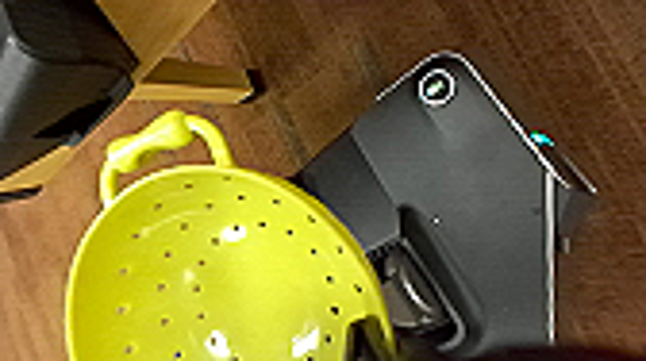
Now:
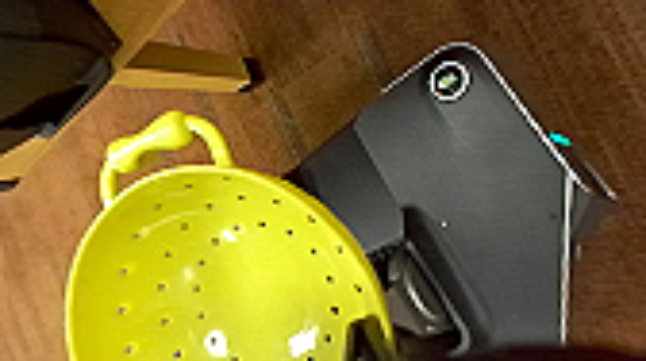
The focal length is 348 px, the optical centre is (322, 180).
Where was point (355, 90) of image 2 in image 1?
[353, 98]
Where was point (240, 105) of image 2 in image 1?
[244, 115]
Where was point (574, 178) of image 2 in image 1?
[555, 175]
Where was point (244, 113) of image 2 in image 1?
[247, 122]
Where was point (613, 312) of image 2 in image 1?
[607, 308]
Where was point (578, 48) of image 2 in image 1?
[562, 53]
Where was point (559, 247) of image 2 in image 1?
[543, 241]
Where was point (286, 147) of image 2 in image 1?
[289, 154]
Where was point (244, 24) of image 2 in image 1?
[246, 39]
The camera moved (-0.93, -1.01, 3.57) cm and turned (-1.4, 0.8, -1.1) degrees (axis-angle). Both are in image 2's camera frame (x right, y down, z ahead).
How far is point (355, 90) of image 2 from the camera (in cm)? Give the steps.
Same point in image 1: (353, 98)
Lens distortion: small
Corrected for the turn = (353, 98) rotated by (1.4, -0.8, 1.1) degrees = (350, 90)
Shift in x = 350 - 355 = -5 px, too small to triangulate
Depth by eye ≈ 90.3 cm
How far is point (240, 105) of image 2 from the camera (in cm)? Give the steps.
Same point in image 1: (244, 115)
Lens distortion: small
Corrected for the turn = (244, 115) rotated by (1.4, -0.8, 1.1) degrees = (240, 104)
Shift in y = 104 - 105 = -1 px, too small to triangulate
Depth by eye ≈ 113.1 cm
